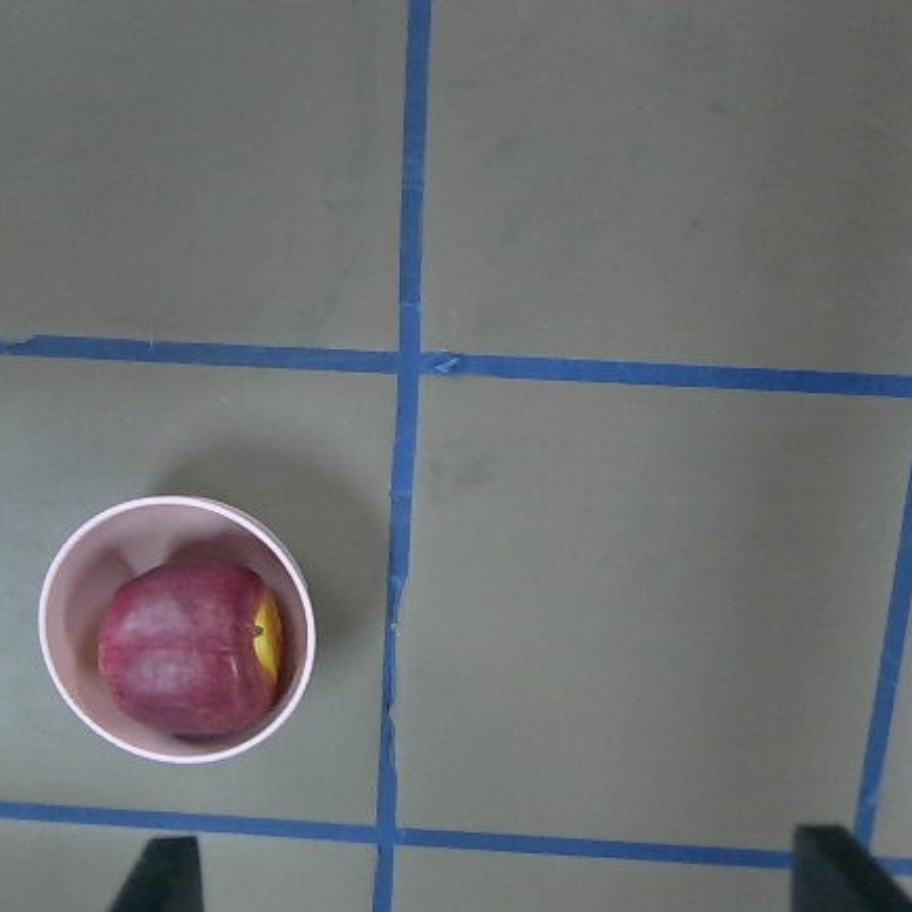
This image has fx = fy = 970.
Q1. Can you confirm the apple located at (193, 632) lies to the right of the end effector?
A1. No.

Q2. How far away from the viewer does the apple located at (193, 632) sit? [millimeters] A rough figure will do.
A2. 405

